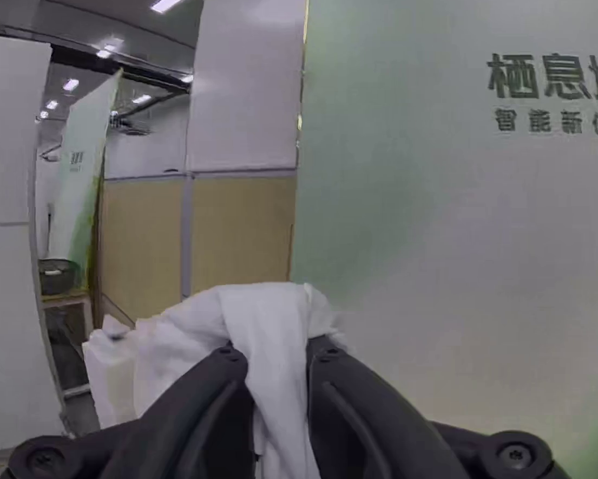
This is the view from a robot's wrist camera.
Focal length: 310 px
(1) How much farther away does the point at (172,293) sit than the point at (292,227) (cm)? Roughly is fine.
Solution: by 31cm
(2) What's the distance between the point at (87,342) and the point at (292,227) (cm)? Roughly is fine.
Solution: 64cm
(3) What's the depth to the point at (368,402) (cm)? Roughly is fine.
Solution: About 7cm from the camera.
(4) Which is the closer of the two, the point at (524,293) or the point at (165,237)?
Solution: Closer: the point at (524,293)
(5) what is distance of the point at (449,143) to the camera
Give it in cm. Roughly is fine.
Solution: The depth is 50cm.
(6) Need depth of the point at (87,342) from the camera. Give it in cm. Roughly is fine.
Solution: Roughly 68cm.
(7) distance the point at (172,293) and the point at (368,402)
Give it in cm. Roughly is fine.
Solution: It's about 105cm.
(8) Any idea how far the point at (449,143) is from the point at (165,237) (cm)? Roughly is fine.
Solution: Straight line: 92cm.
